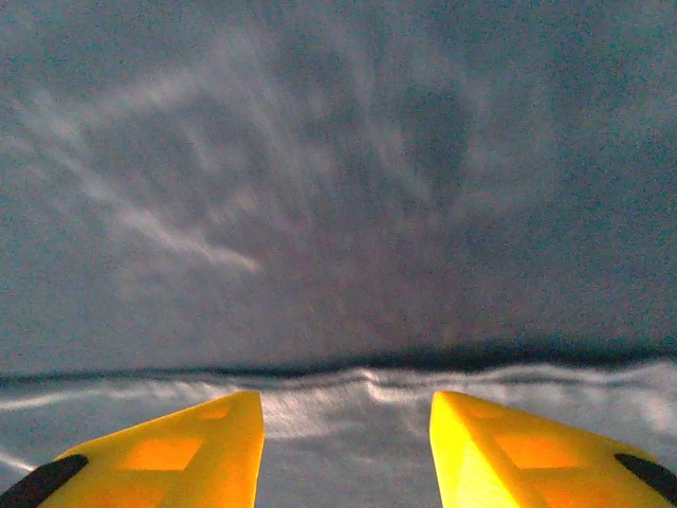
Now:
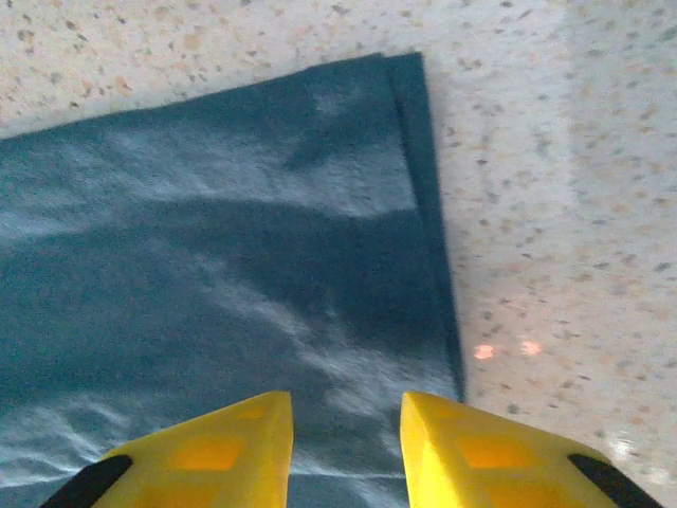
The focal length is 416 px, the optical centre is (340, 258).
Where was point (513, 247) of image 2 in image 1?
out of view
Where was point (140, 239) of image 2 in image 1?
[432, 249]
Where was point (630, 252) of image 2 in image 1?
out of view
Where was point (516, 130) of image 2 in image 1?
out of view
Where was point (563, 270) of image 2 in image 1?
out of view
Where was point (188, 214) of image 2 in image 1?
[493, 227]
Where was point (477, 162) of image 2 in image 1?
out of view
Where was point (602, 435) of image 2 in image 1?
out of view
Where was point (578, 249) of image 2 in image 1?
out of view
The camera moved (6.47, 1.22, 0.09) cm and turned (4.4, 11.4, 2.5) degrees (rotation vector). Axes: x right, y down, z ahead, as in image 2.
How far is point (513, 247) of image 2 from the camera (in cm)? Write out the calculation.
Match in image 1: out of view, so can't triangulate
Estimated depth ≈ 11.6 cm
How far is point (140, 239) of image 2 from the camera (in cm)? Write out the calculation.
Match in image 1: (432, 249)
Lens distortion: small
Corrected for the turn = (432, 249) rotated by (-4.4, -11.4, -2.5) degrees = (348, 279)
Shift in x = 348 − 140 = 208 px
Pixels from centre = 348 − 340 = 8 px
Depth = (focal length × move right − pixels from centre × move ahead) ÷ shift = (416 × 6.47 − 8 × 0.09) ÷ 208 = (2691.52 − 0.72) ÷ 208 = 2690.8 ÷ 208 = 12.9 cm
